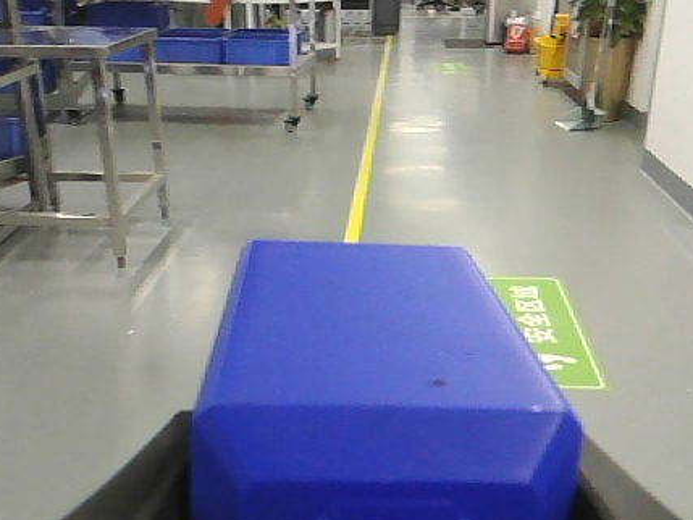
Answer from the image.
Depth order question: does the surface at column 624, row 281 come after the surface at column 556, row 422 going away from the camera?
yep
Would you say the surface at column 63, row 422 lies more than 2.5 m from where the camera is?
nope
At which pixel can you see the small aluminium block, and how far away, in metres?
not found
Checking: how far is the bright-blue block at column 369, row 394 from my camera right now (metres)? Roughly is fine. Digits only.
0.1
